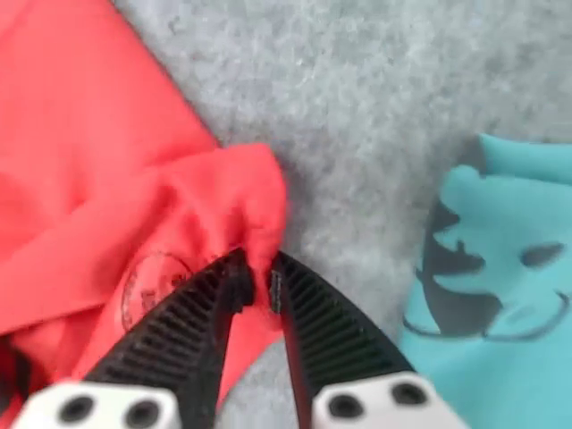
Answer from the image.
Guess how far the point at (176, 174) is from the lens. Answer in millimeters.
around 110 millimeters
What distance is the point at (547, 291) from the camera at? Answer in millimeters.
around 118 millimeters
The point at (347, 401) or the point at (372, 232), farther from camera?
the point at (372, 232)
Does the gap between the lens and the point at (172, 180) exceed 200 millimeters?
nope
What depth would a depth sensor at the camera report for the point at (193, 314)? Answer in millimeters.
around 101 millimeters
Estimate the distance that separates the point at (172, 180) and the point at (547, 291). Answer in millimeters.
around 111 millimeters
